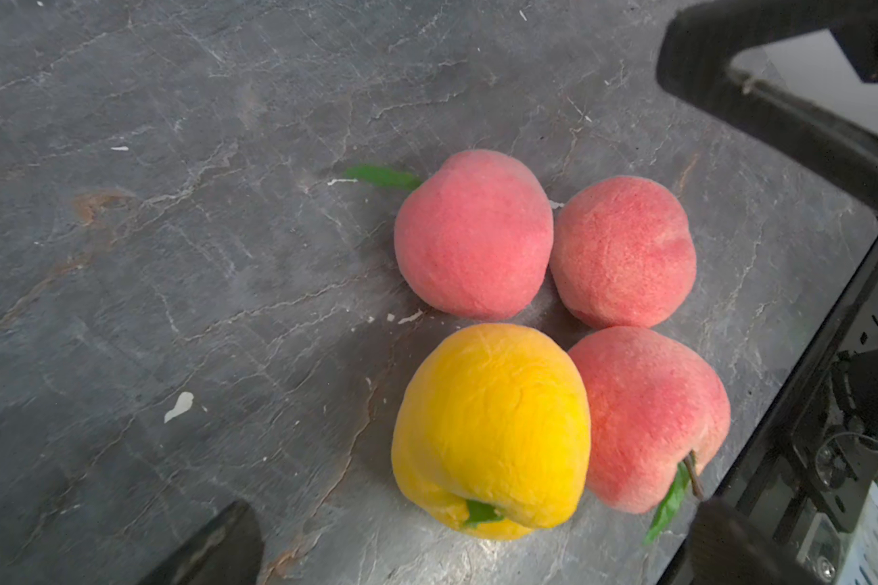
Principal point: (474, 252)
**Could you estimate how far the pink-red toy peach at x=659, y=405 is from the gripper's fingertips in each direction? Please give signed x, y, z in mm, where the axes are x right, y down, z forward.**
(75, 3, 87)

